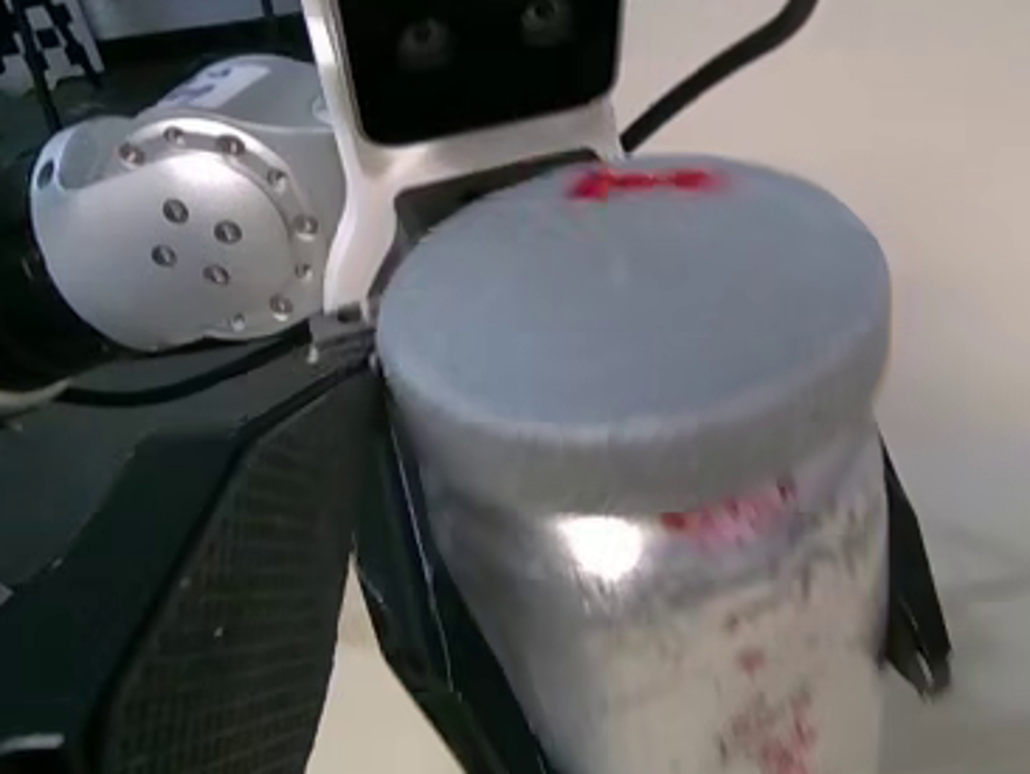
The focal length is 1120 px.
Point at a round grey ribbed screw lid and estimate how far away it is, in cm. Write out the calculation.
Location: (631, 336)
Opposite edges: (378, 334), (887, 334)
Span in pixels = 887 - 378 = 509 px
Actual span ~ 4.7 cm
Distance = focal length * actual span / span in pixels = 1120 * 4.7 / 509 = 10.3 cm
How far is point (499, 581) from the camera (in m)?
0.104
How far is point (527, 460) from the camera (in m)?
0.092
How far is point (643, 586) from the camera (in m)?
0.098
